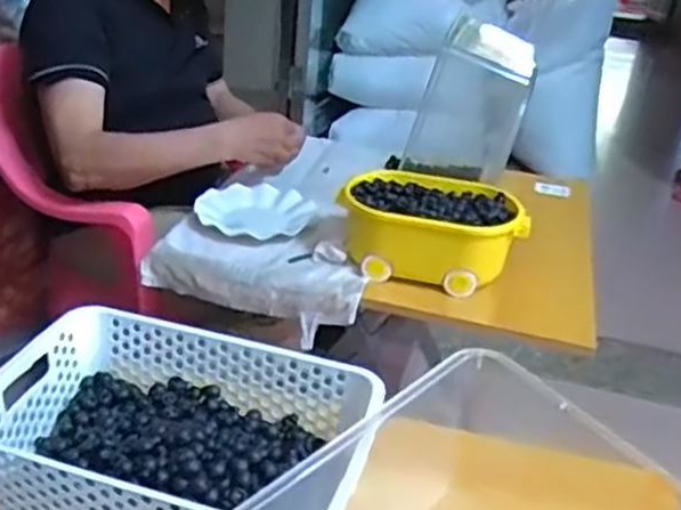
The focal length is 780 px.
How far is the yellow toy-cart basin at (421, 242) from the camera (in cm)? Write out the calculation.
Edges: (336, 200), (531, 231)
True size ≈ 27.5 cm
Apparent size = √((531 - 336)² + (231 - 200)²) = 197 px
Depth = focal length × true size / apparent size = 780 × 27.5 / 197 = 108.9 cm
